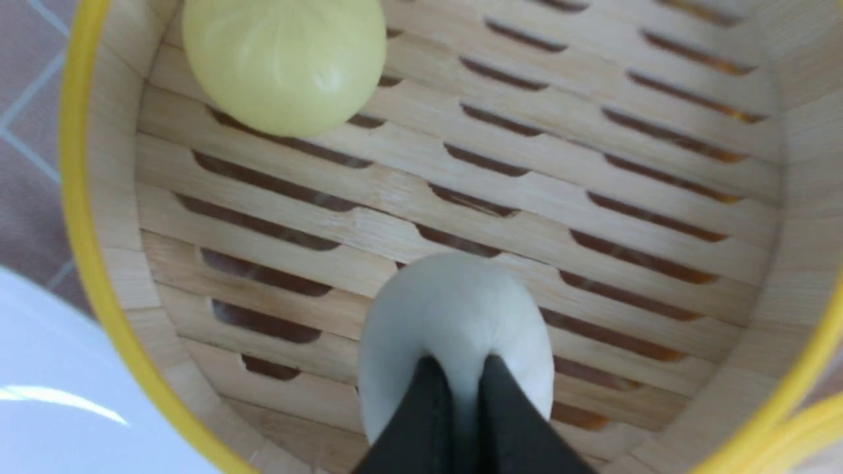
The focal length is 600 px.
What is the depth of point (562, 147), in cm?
20.5
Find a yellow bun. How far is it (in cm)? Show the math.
Position in the image: (285, 54)
Edges: (191, 68), (382, 68)
Apparent span = 382 − 191 = 191 px
True span ≈ 5.3 cm
Depth = focal length × true span / apparent span = 600 × 5.3 / 191 = 16.6 cm
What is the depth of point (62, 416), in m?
0.20
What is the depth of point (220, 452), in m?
0.16
